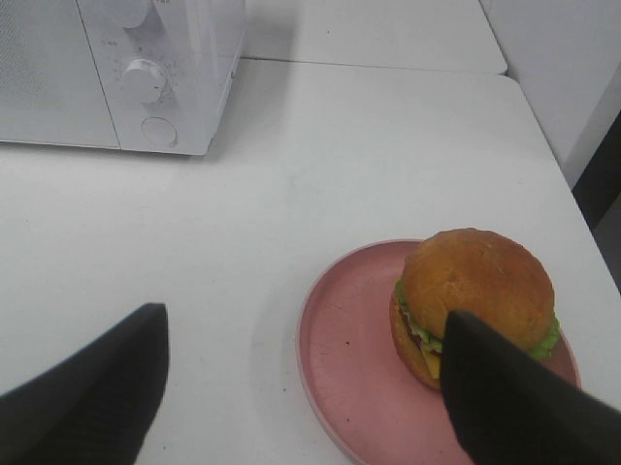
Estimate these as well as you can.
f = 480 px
Prompt: Please estimate the fingertips' distance from the round pink plate located at x=349, y=339.
A. 17.2 cm
B. 10.4 cm
C. 28.6 cm
D. 6.2 cm
Response: C. 28.6 cm

Prompt: left or right of the jaws: the golden-bunned burger located at x=475, y=285
A. left
B. right
Response: B. right

Prompt: What's the forward offset of the golden-bunned burger located at x=475, y=285 from the fingertips along the tool axis?
A. 17.8 cm
B. 35.8 cm
Response: A. 17.8 cm

